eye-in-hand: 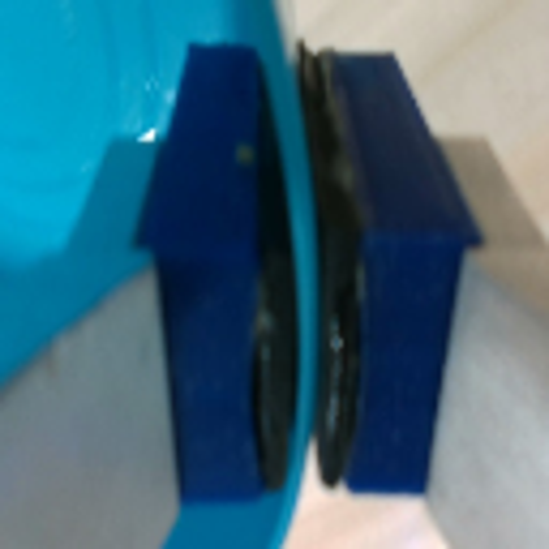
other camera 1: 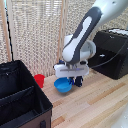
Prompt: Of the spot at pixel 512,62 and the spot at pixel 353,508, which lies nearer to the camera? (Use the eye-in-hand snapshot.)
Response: spot at pixel 512,62

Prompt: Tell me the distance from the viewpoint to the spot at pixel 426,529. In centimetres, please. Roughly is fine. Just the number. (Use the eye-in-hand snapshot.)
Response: 30

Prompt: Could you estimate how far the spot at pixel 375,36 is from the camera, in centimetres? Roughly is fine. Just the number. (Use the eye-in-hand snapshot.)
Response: 16

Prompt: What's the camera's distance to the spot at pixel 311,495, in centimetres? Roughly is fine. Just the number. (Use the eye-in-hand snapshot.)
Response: 27

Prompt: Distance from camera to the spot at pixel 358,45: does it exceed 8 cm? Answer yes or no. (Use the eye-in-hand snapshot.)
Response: yes

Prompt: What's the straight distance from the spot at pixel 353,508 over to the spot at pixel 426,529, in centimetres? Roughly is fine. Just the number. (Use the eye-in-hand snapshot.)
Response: 5

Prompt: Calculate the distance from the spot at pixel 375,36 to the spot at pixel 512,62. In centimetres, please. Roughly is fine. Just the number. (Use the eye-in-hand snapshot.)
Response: 5

